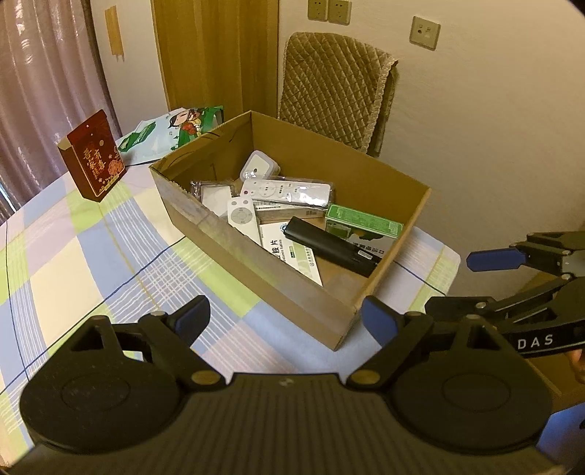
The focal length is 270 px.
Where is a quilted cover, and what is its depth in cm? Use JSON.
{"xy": [338, 88], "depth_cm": 80.1}
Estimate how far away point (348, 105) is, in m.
0.81
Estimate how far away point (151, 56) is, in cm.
63.2
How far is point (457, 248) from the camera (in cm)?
92.5
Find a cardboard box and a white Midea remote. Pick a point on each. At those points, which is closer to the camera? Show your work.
Cardboard box: at (368, 185), depth ≈ 39.1 cm
White Midea remote: at (267, 190), depth ≈ 44.0 cm
Compare the depths: 39.1 < 44.0
Answer: cardboard box
